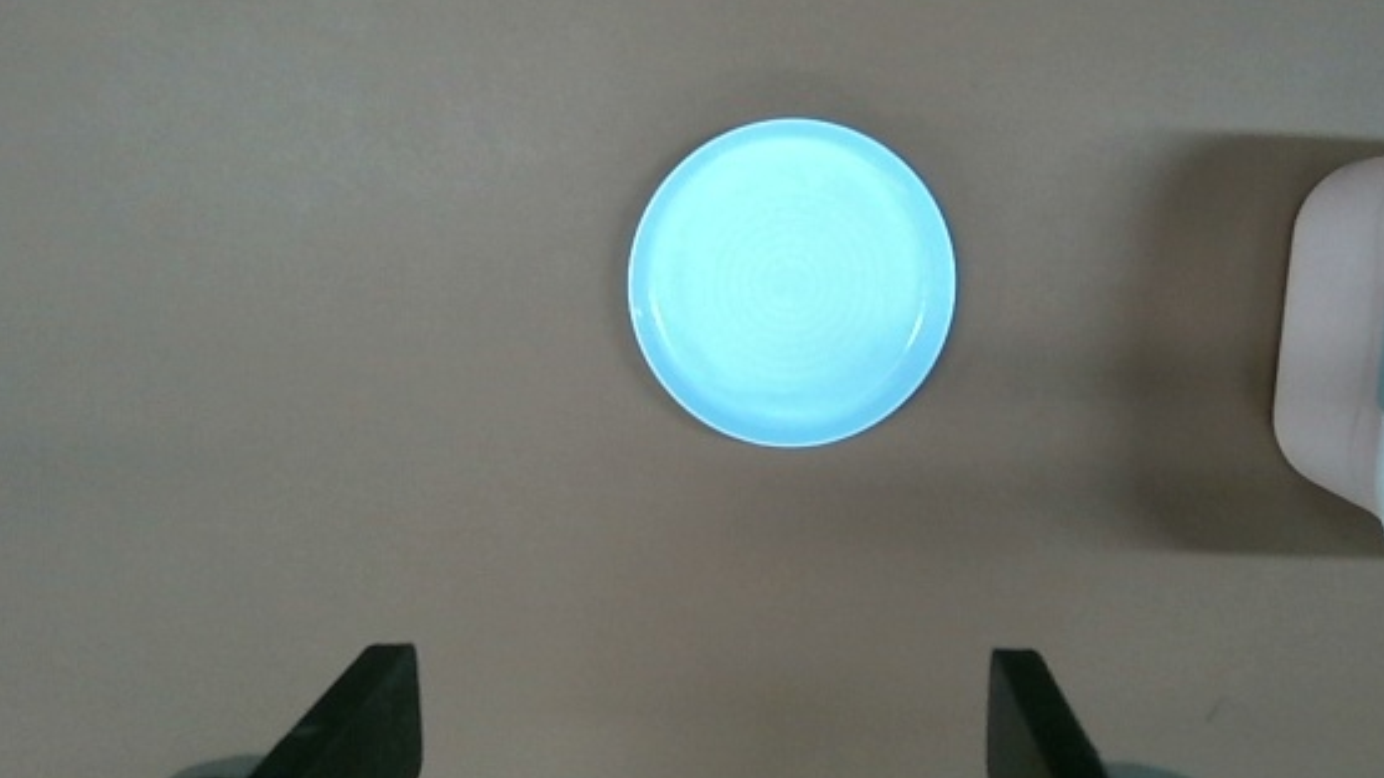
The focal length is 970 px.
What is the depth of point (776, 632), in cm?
58.7
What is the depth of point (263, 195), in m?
0.541
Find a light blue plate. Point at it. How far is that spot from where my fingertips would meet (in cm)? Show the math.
Where the fingertips would meet: at (703, 702), depth ≈ 16.4 cm
Light blue plate: at (791, 265), depth ≈ 55.9 cm
Ahead = object depth − fingertip depth = 55.9 − 16.4 = 39.5 cm
Right of the fingertips ≈ 2.7 cm
Down from the fingertips ≈ -10.4 cm
Total distance = √(ahead² + right² + down²) = √(39.5² + 2.7² + (-10.4)²) = 40.9 cm
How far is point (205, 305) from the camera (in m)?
0.545
